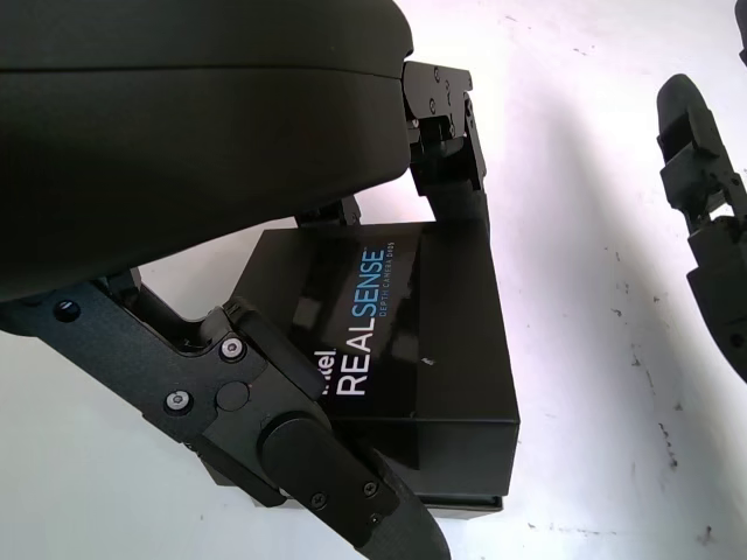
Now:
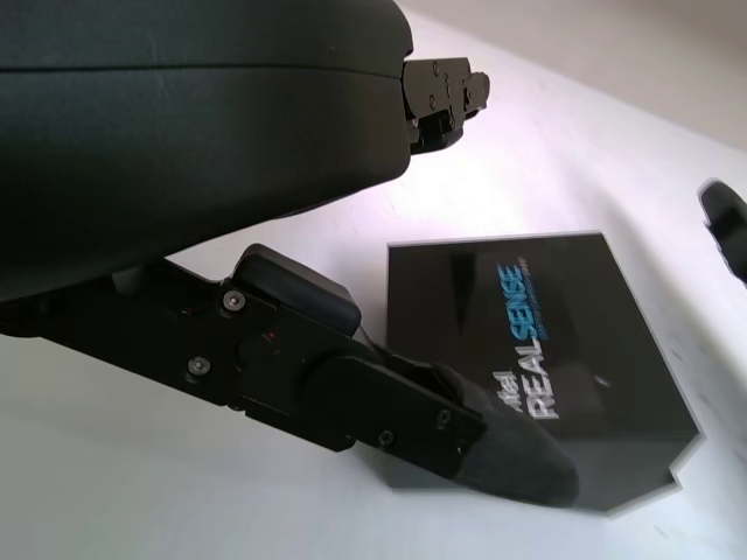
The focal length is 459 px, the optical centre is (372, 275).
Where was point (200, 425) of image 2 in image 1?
[56, 448]
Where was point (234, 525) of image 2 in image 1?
[80, 538]
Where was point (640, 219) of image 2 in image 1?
[615, 136]
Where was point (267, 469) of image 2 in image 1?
[117, 484]
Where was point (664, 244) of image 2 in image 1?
[642, 164]
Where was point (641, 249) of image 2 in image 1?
[606, 176]
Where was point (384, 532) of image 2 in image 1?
[225, 533]
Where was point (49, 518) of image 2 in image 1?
out of view
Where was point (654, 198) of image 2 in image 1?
[643, 102]
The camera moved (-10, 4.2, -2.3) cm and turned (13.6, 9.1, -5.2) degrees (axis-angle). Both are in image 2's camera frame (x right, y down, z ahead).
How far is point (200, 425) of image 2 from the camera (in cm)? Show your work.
Match in image 1: (56, 448)
Lens distortion: small
Corrected for the turn = (56, 448) rotated by (-13.6, -9.1, 5.2) degrees = (-148, 584)
Parallax in x = -148 - 200 = -348 px
Pixels from centre = -148 - 372 = -520 px
Depth = (focal length * move right - pixels from centre * move ahead) / parallax = (459 * (-10) - (-520) * (-2.3)) / (-348) = (-4590 - 1196) / (-348) = -5786 / (-348) = 16.6 cm
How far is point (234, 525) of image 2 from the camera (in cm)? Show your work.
Match in image 1: (80, 538)
Lens distortion: small
Corrected for the turn = (80, 538) rotated by (-13.6, -9.1, 5.2) degrees = (-153, 724)
Parallax in x = -153 - 234 = -387 px
Pixels from centre = -153 - 372 = -525 px
Depth = (focal length * move right - pixels from centre * move ahead) / parallax = (459 * (-10) - (-525) * (-2.3)) / (-387) = (-4590 - 1207.5) / (-387) = -5797.5 / (-387) = 15.0 cm
